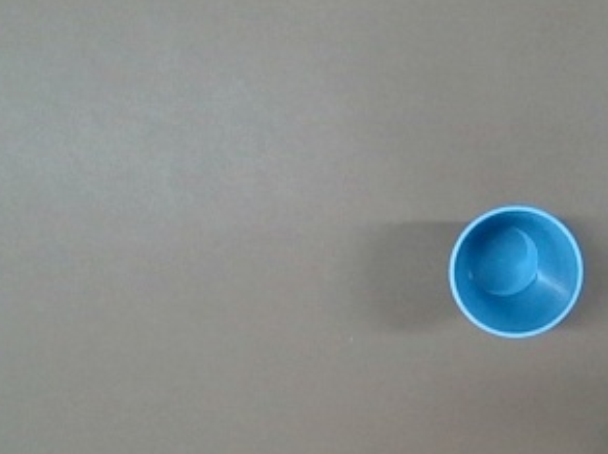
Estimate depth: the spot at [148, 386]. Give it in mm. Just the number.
638
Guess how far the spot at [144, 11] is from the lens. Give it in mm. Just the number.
625
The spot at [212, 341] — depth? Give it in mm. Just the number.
629
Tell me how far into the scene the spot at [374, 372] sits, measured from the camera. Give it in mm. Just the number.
613
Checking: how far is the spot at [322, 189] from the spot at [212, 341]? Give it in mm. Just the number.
144
